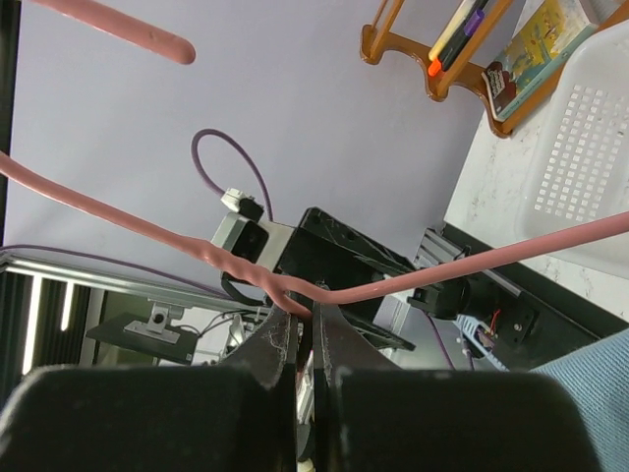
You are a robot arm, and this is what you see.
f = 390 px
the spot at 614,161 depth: 47.6 cm.
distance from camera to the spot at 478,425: 3.0 cm.
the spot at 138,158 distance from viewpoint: 80.9 cm.
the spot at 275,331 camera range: 9.4 cm.
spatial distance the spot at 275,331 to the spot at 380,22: 75.4 cm.
